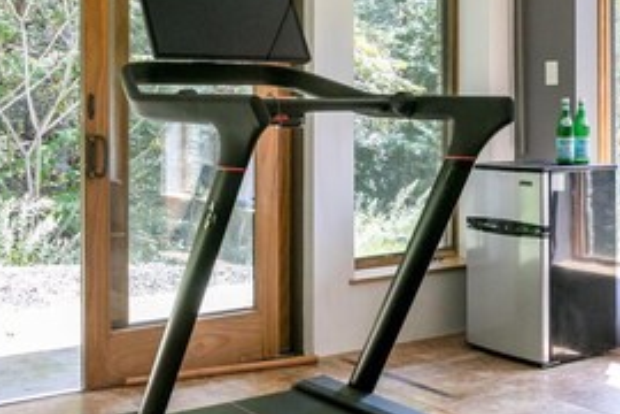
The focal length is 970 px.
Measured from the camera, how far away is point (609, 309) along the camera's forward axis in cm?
471

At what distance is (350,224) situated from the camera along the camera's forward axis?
183 inches

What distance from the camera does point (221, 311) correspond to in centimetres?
438

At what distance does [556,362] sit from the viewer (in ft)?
14.8

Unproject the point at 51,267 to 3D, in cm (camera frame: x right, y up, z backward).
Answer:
(-139, -32, -526)

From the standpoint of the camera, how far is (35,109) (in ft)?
16.7

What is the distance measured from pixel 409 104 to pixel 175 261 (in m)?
1.79

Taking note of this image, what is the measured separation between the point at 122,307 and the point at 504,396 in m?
1.60

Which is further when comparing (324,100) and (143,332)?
(143,332)

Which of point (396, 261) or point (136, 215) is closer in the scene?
point (136, 215)

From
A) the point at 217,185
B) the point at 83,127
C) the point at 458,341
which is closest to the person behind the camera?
the point at 217,185

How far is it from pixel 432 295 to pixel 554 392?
3.39 feet

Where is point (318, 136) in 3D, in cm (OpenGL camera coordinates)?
(4, 33, -450)

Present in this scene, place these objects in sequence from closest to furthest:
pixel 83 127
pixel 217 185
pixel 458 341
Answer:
pixel 217 185 < pixel 83 127 < pixel 458 341

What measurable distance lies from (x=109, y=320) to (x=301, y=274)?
96 centimetres

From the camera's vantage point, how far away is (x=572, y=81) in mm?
4877

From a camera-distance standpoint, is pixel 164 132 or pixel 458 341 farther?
pixel 458 341

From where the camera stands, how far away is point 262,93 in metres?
4.23

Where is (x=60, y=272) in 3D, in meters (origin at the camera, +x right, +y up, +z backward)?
(-1.34, -0.35, -5.25)

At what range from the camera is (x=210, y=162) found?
425 cm

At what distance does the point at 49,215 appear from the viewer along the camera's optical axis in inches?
207

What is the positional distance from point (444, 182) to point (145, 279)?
173cm

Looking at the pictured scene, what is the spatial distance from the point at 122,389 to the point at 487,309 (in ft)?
5.83
